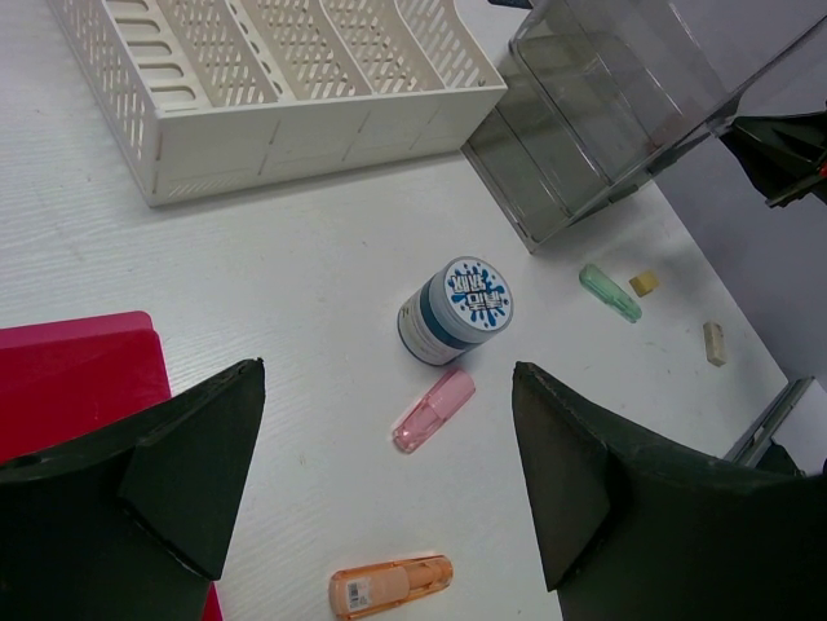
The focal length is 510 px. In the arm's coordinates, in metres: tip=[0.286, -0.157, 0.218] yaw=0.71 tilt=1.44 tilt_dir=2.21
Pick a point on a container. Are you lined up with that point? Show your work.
Container: pixel (460, 309)
Spot straight below the gripper: (237, 495)
Error right in the picture: about 0.120 m
Error up in the picture: about 0.125 m
Picture right, in the arm's axes = (cos(yaw), sin(yaw)) = (cos(0.71), sin(0.71)) = (0.758, 0.652)
Picture up, in the arm's axes = (-sin(yaw), cos(yaw)) = (-0.652, 0.758)
Move = error right * picture right + error up * picture up = 0.120 * (0.758, 0.652) + 0.125 * (-0.652, 0.758) = (0.009, 0.173) m
Goal = tip + move = (0.286, -0.157) + (0.009, 0.173) = (0.295, 0.016) m
Distance to move = sqrt(0.009^2 + 0.173^2) = 0.173 m
Lined up (within 0.02 m)? 0.173 >= 0.02, so no
